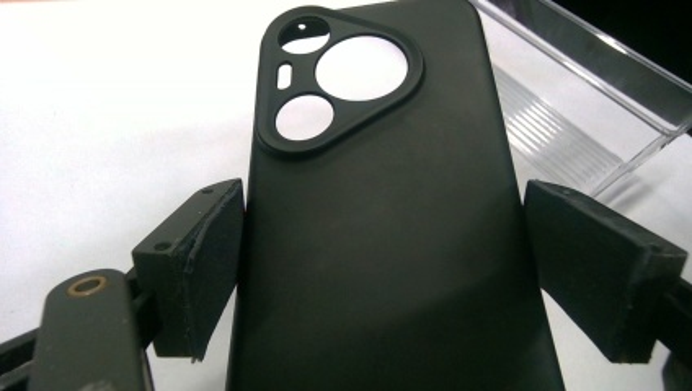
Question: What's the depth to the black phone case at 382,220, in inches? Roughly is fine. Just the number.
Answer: 3

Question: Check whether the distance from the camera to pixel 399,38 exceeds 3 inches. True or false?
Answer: True

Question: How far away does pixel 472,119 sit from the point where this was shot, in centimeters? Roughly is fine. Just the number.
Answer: 10

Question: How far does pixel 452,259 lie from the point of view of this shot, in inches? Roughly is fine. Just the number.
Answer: 3

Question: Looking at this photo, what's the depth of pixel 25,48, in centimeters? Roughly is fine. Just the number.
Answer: 24

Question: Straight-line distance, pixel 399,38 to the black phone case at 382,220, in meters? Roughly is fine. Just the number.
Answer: 0.06

